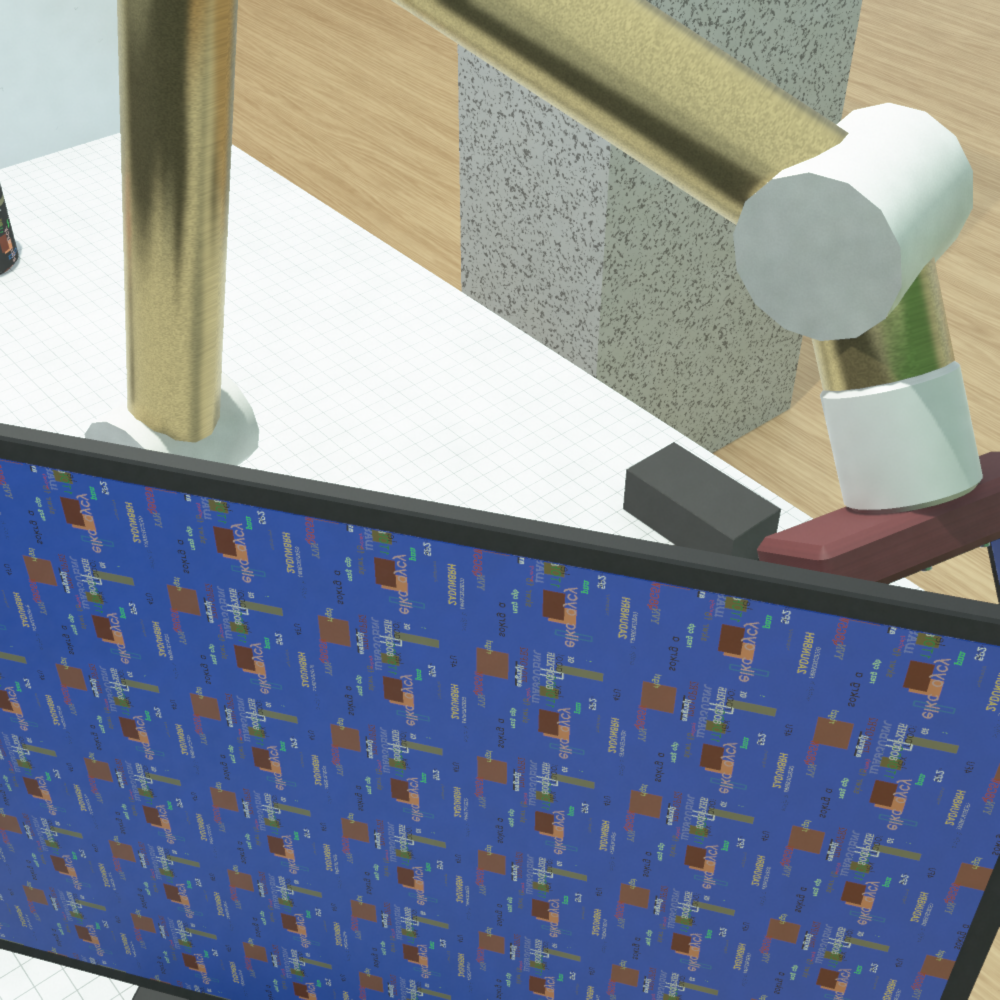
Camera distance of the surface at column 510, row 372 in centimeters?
117.0 cm
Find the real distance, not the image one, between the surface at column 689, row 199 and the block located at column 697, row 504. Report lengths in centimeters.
113.5 cm
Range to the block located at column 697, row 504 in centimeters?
97.3 cm
